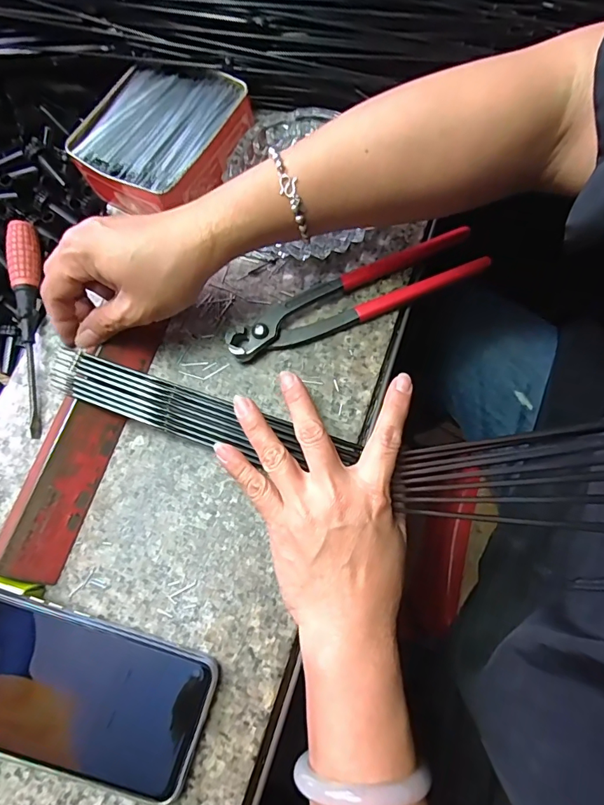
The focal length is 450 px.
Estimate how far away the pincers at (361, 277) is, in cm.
33.0
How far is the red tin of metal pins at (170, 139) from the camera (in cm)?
35.5
